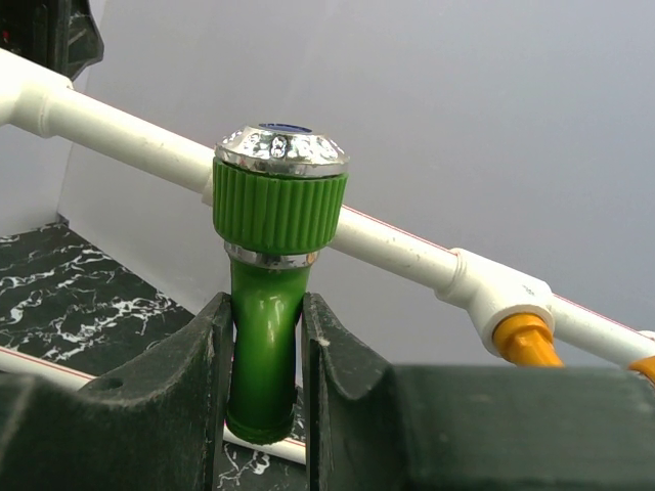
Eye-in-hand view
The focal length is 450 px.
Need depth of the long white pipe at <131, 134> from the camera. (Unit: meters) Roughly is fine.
0.22
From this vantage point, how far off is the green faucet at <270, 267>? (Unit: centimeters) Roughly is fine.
12
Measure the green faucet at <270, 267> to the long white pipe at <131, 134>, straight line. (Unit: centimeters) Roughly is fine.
14
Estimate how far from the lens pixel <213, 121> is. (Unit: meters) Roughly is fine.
0.70
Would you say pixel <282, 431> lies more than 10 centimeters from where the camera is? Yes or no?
yes
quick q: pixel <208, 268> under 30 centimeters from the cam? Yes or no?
no
